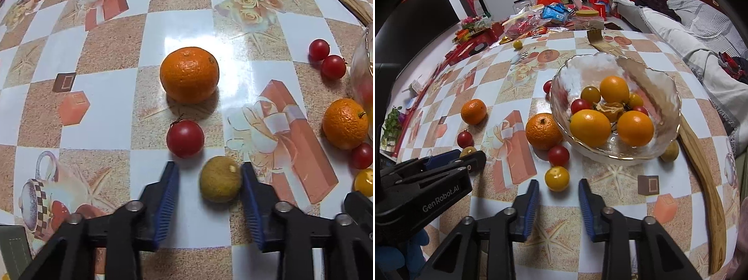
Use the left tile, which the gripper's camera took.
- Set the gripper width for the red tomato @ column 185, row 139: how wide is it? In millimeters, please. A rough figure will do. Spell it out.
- twenty-three millimetres
